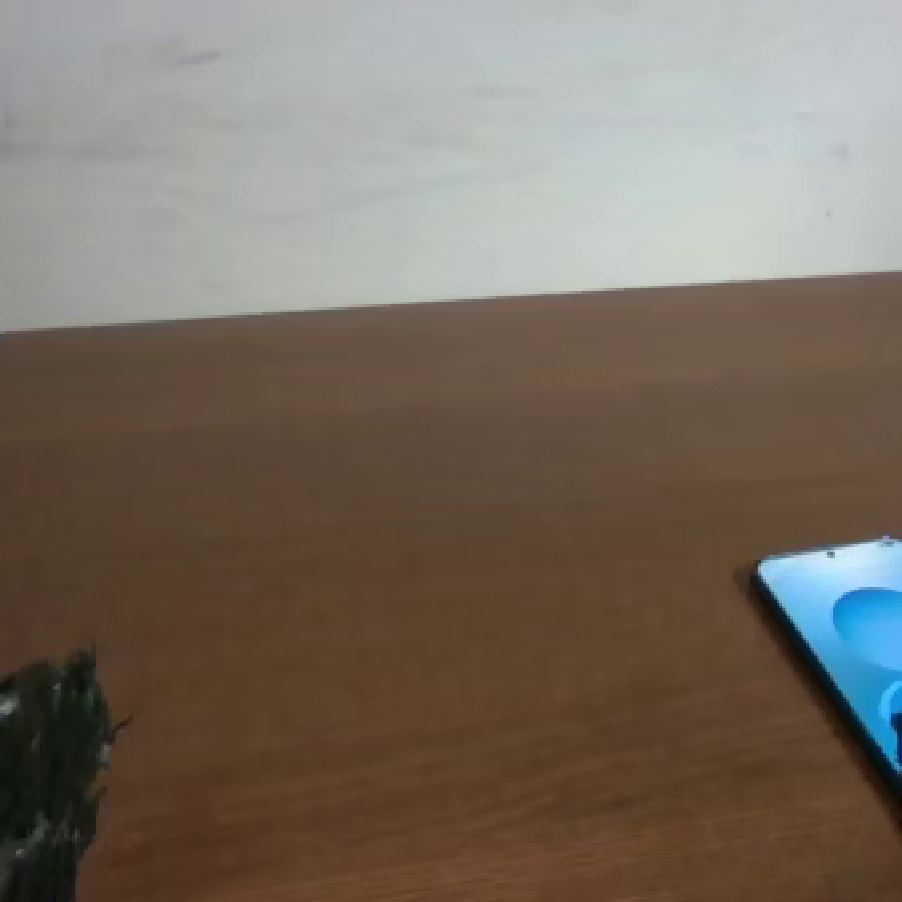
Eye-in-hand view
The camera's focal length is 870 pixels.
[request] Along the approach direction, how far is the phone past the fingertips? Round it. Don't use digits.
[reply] Nineteen centimetres.
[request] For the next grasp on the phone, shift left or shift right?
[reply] Right.
